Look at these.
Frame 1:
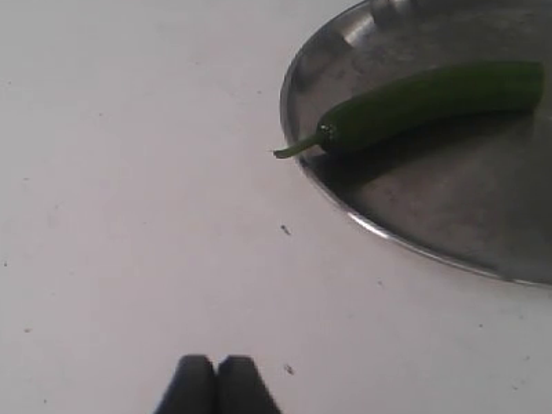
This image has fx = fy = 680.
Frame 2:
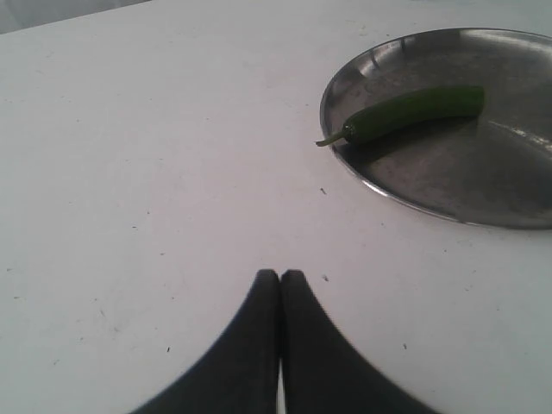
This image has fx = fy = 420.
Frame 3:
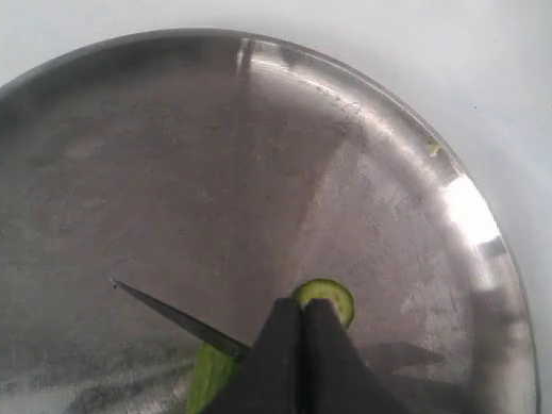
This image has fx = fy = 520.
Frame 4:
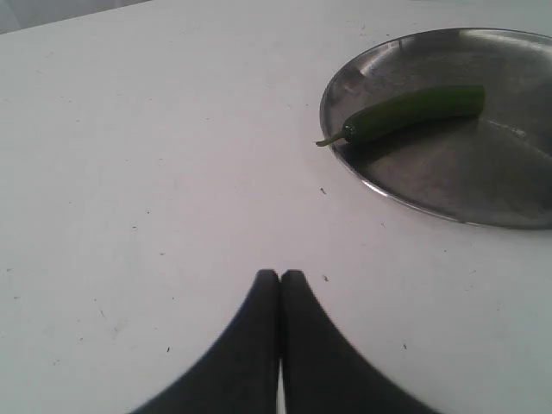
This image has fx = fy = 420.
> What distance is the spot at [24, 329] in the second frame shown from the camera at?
Close to 26.7 centimetres.
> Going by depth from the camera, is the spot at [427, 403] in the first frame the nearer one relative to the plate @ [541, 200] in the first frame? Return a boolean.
True
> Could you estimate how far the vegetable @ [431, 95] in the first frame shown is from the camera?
Looks like 35.0 centimetres.
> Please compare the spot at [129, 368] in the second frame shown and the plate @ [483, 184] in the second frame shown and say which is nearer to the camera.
The spot at [129, 368] in the second frame shown is closest.
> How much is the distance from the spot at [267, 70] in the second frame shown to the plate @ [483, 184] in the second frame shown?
Approximately 25.3 centimetres.
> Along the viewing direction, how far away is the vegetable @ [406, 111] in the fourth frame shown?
33.9 centimetres, roughly.
